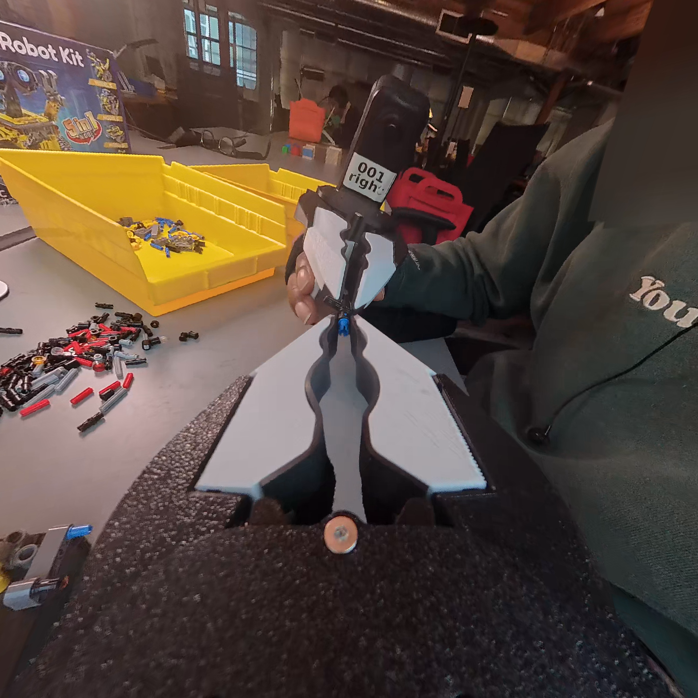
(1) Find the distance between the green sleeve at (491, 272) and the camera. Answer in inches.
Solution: 15.1
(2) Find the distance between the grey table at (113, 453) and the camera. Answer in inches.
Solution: 8.1
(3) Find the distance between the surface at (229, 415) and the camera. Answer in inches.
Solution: 3.2
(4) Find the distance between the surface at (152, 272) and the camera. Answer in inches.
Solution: 15.1
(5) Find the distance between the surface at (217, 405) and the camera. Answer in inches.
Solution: 3.3
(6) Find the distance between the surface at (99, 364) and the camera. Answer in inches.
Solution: 10.0
